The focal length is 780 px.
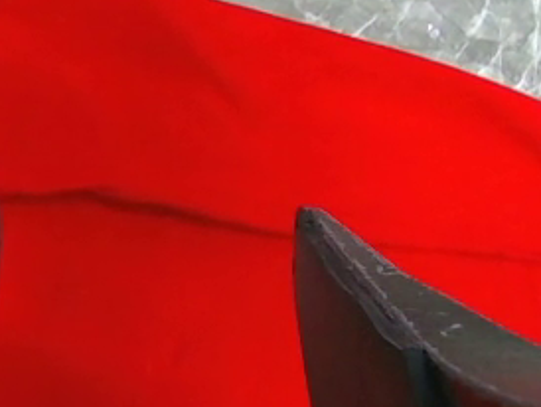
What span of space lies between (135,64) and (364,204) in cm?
12.4

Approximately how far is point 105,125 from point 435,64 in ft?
0.562

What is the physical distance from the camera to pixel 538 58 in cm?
42.2

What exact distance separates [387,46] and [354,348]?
295mm

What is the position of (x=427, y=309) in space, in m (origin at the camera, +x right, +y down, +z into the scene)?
(0.019, 0.013, 0.099)

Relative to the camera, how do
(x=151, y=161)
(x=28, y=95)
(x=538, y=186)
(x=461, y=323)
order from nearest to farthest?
(x=461, y=323), (x=28, y=95), (x=151, y=161), (x=538, y=186)

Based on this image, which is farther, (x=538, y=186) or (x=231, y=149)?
(x=538, y=186)

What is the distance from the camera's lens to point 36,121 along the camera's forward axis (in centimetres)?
30.0

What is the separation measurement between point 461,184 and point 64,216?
0.639ft

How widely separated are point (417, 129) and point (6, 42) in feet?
0.647

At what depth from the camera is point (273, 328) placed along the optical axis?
1.134 feet

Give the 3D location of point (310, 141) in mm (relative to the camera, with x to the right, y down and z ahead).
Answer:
(17, -29, 354)

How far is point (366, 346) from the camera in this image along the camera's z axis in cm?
9.8

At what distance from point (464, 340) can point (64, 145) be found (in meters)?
0.242

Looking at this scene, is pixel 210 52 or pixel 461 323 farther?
pixel 210 52

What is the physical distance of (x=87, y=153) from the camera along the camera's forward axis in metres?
0.309

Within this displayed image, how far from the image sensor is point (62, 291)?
12.02 inches

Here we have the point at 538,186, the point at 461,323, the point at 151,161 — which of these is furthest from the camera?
the point at 538,186

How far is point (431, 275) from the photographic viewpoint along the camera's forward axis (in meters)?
0.383

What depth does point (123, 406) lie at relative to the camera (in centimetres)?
31.6

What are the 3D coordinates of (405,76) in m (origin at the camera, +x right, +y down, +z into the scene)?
(0.064, -0.062, 0.380)

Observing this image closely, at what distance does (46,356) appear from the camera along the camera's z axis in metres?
0.302

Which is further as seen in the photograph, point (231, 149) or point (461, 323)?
point (231, 149)
